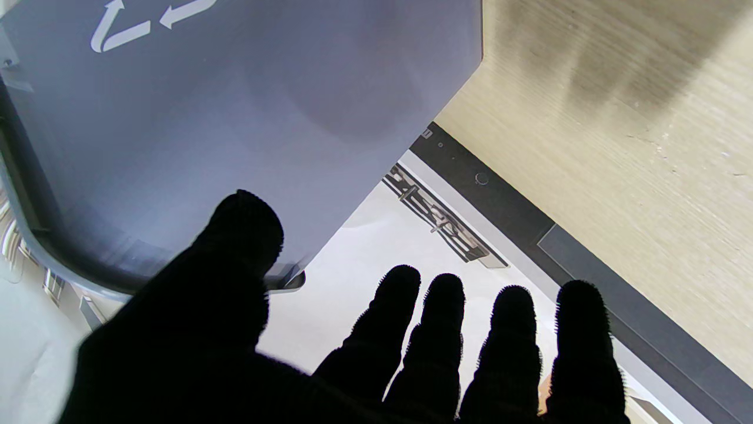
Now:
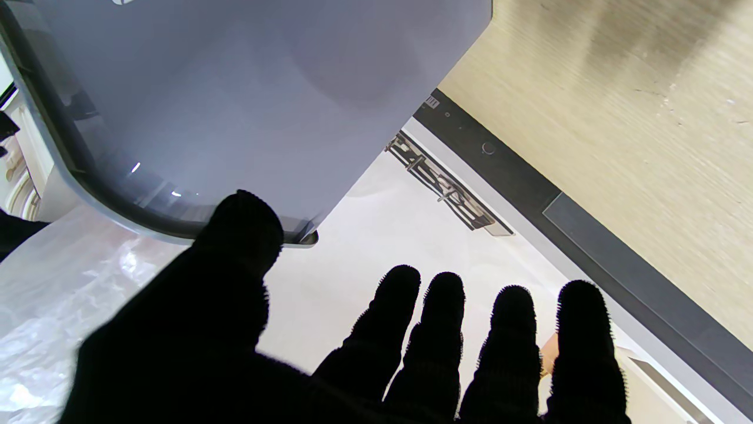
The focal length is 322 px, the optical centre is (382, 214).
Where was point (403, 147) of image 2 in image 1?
[396, 177]
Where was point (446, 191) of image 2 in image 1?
[439, 221]
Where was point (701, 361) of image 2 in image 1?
[704, 400]
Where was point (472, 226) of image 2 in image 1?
[466, 258]
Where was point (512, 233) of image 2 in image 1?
[506, 265]
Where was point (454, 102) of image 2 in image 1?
[447, 132]
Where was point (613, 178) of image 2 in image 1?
[607, 216]
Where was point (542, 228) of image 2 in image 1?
[537, 259]
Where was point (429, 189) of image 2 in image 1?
[422, 220]
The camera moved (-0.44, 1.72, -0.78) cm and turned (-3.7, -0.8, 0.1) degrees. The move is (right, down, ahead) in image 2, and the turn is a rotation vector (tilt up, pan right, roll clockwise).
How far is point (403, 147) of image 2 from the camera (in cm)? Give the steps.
In image 1: (396, 177)
Lens distortion: small
Corrected for the turn = (396, 177) rotated by (3.7, 0.8, -0.1) degrees = (401, 156)
Parallax in y = 156 − 147 = 9 px, too small to triangulate
Depth ≈ 60.4 cm
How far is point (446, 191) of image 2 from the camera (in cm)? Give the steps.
In image 1: (439, 221)
Lens distortion: small
Corrected for the turn = (439, 221) rotated by (3.7, 0.8, -0.1) degrees = (444, 200)
Parallax in y = 200 − 191 = 9 px, too small to triangulate
Depth ≈ 58.0 cm
